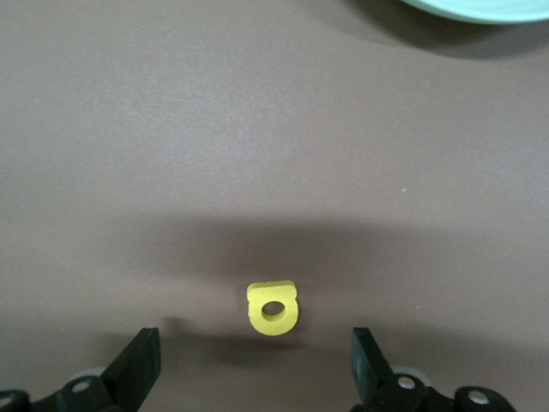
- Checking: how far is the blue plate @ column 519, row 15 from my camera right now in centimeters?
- From the viewpoint of this photo, the blue plate @ column 519, row 15 is 13.5 centimetres away.
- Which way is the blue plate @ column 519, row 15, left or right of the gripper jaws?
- The blue plate @ column 519, row 15 lies to the gripper's right.
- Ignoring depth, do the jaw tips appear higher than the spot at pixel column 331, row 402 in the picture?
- Yes.
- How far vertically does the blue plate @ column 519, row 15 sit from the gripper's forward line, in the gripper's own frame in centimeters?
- The end-effector-frame vertical offset from the gripper line to the blue plate @ column 519, row 15 comes out to 14.4 centimetres up.
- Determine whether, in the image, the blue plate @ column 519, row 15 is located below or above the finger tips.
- In the image, the blue plate @ column 519, row 15 is above the finger tips.
